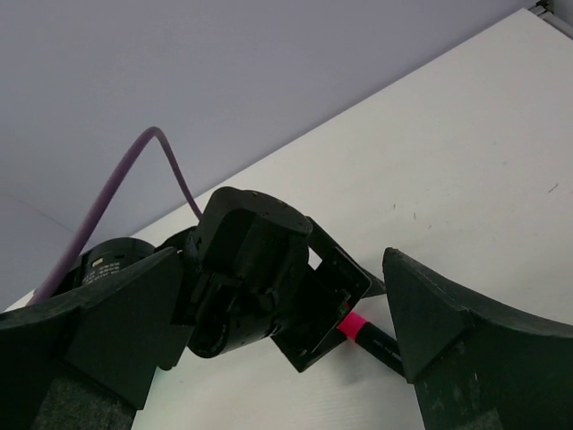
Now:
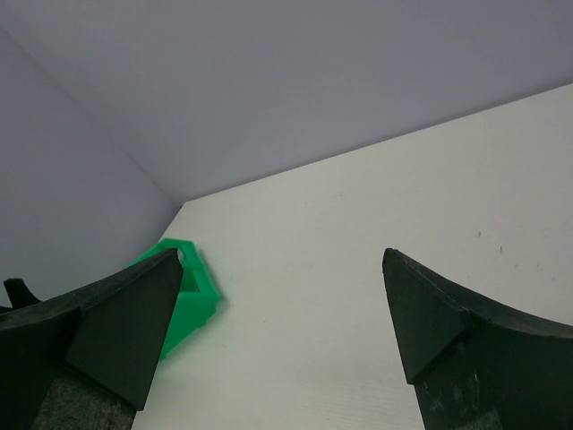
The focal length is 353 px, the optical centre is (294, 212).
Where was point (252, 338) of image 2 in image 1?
[207, 365]
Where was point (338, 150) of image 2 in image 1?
[256, 157]
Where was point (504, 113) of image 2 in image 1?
[394, 92]
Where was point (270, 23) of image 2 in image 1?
[155, 47]
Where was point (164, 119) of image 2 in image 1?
[68, 165]
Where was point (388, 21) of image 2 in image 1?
[268, 26]
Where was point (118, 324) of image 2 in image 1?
on the gripper
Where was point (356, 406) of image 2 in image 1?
[318, 400]
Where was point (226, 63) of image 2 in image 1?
[120, 94]
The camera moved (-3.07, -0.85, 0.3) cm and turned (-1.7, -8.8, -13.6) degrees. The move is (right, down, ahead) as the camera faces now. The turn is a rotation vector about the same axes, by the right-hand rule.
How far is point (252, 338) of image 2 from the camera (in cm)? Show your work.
Match in image 1: (207, 365)
Lens distortion: small
With the camera's turn undone = (207, 365) rotated by (1.7, 8.8, 13.6) degrees = (232, 331)
Disparity in x = 232 - 252 = -20 px
Pixels from centre = 232 - 294 = -62 px
Depth = (focal length * move right - pixels from centre * move ahead) / disparity = (353 * (-3.07) - (-62) * 0.3) / (-20) = (-1083.71 - (-18.6)) / (-20) = -1065.11 / (-20) = 53.3 cm
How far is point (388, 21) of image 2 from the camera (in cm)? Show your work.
Match in image 1: (268, 26)
Lens distortion: small
With the camera's turn undone = (268, 26) rotated by (1.7, 8.8, 13.6) degrees = (369, 16)
Disparity in x = 369 - 388 = -19 px
Pixels from centre = 369 - 294 = 75 px
Depth = (focal length * move right - pixels from centre * move ahead) / disparity = (353 * (-3.07) - 75 * 0.3) / (-19) = (-1083.71 - 22.5) / (-19) = -1106.21 / (-19) = 58.2 cm
